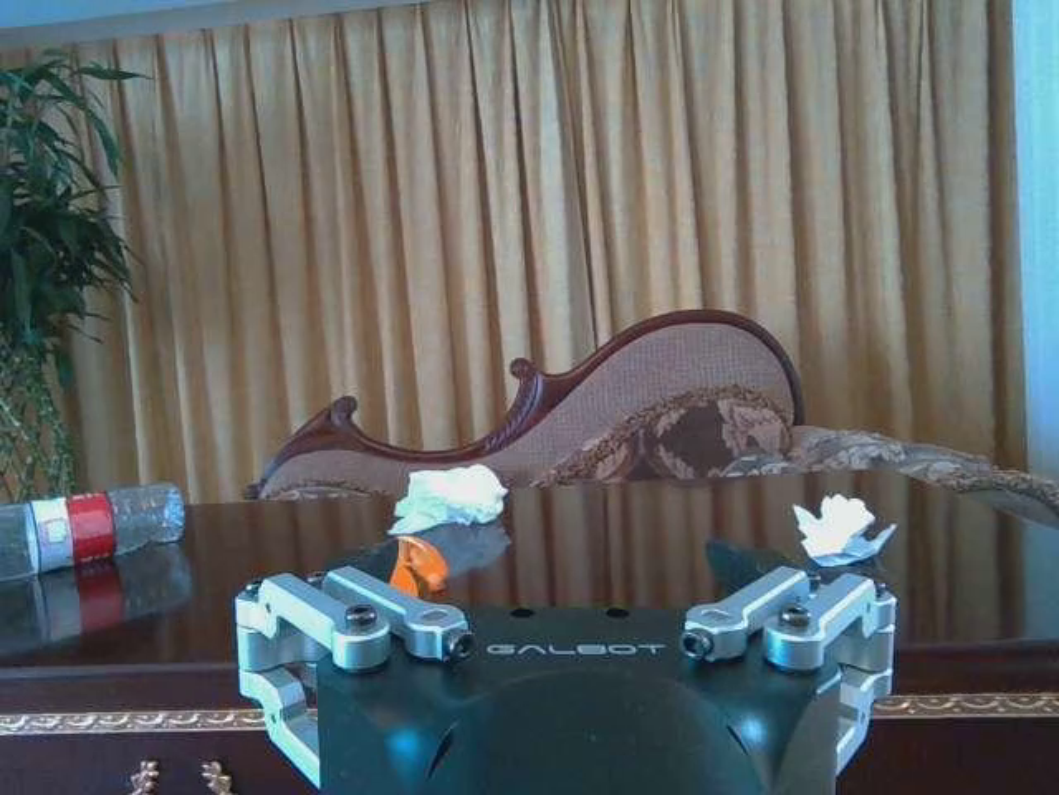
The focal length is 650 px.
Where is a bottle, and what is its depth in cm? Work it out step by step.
Pixel: (90, 525)
Endpoints: (82, 495), (95, 558)
Apparent span = sqrt((95 - 82)^2 + (558 - 495)^2) = 64 px
Real span ≈ 5.7 cm
Depth = focal length * real span / apparent span = 650 * 5.7 / 64 = 57.9 cm
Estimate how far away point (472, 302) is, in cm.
247.4
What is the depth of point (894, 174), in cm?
230.7
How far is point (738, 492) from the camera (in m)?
0.670
